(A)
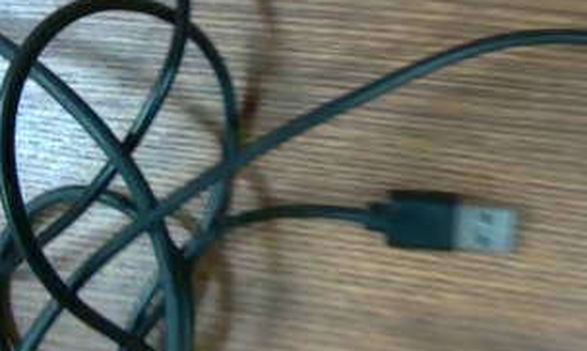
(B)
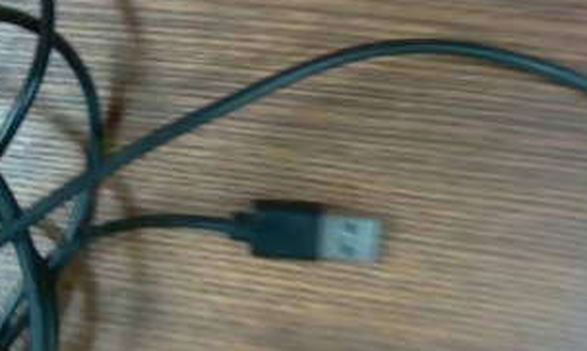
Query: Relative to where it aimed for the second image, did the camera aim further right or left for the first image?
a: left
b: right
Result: a
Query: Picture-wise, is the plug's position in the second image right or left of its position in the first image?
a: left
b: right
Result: a
